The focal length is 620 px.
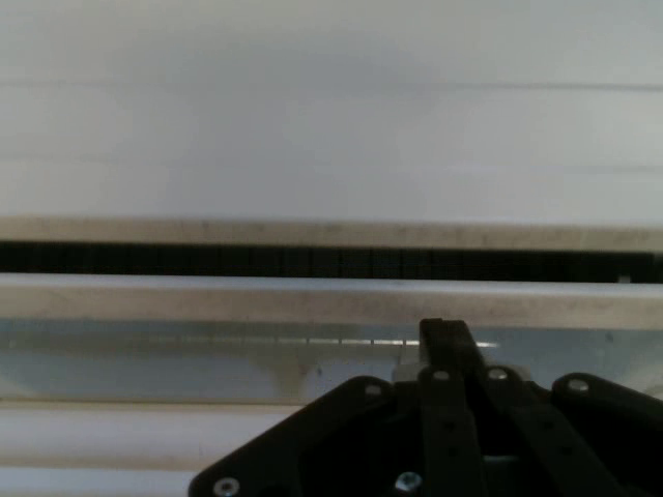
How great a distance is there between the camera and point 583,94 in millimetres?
216

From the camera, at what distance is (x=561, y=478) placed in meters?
0.095

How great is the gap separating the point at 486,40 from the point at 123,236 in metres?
0.143

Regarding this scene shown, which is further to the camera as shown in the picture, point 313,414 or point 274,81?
point 274,81

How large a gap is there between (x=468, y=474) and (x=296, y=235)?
0.115 metres

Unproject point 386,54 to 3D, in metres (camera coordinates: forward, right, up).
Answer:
(0.224, 0.019, 0.069)

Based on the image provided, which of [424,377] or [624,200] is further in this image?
[624,200]

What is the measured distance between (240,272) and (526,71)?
122mm

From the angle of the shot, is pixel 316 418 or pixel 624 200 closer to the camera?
pixel 316 418

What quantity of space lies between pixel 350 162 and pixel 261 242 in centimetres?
3.9

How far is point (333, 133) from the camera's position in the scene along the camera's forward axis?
0.209 metres

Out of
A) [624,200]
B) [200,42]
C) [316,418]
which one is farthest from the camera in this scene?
[200,42]

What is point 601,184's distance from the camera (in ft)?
0.659

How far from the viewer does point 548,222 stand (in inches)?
7.72

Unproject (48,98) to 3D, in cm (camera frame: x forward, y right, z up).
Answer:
(21.4, -9.6, 5.0)

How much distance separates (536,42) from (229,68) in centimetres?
11.0

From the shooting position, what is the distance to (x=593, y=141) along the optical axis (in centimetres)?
20.8

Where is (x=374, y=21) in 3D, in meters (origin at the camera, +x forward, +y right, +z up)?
(0.231, 0.015, 0.083)

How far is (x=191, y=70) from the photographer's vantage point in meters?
0.220

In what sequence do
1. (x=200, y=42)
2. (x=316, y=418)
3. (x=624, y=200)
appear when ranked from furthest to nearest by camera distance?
(x=200, y=42), (x=624, y=200), (x=316, y=418)

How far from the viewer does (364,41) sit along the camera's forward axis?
0.743 feet

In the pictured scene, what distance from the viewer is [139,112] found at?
0.212 m

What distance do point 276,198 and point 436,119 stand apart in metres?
0.061
